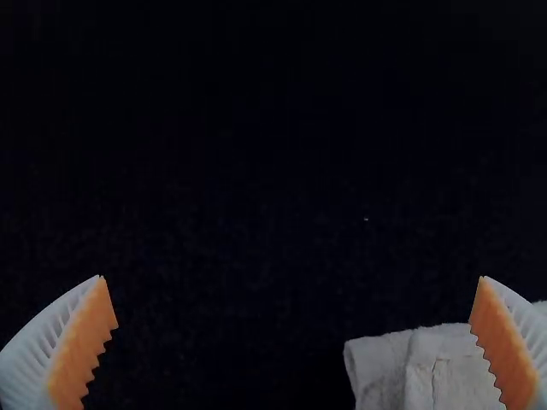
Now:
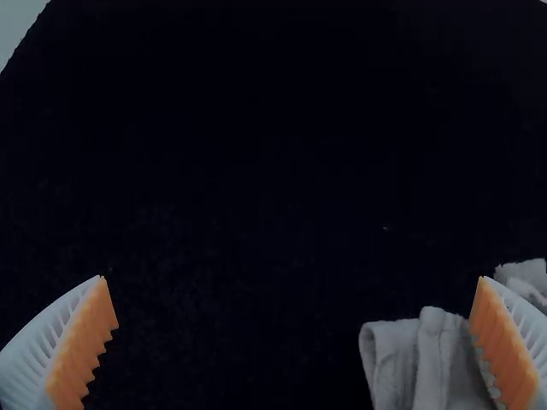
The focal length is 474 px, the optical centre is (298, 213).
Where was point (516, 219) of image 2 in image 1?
[514, 193]
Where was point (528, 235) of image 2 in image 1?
[529, 209]
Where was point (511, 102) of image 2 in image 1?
[495, 60]
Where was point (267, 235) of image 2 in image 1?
[229, 245]
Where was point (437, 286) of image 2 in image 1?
[430, 283]
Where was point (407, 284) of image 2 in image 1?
[395, 284]
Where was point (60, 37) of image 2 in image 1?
out of view
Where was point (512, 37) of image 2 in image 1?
out of view
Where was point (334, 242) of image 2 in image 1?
[307, 244]
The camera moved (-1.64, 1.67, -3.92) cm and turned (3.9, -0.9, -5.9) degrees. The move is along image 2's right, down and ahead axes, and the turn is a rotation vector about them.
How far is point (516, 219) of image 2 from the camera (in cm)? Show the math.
Same point in image 1: (514, 193)
Lens distortion: too large to triangulate
Depth ≈ 33.7 cm
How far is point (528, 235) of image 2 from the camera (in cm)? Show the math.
Same point in image 1: (529, 209)
Lens distortion: too large to triangulate
Depth ≈ 33.1 cm
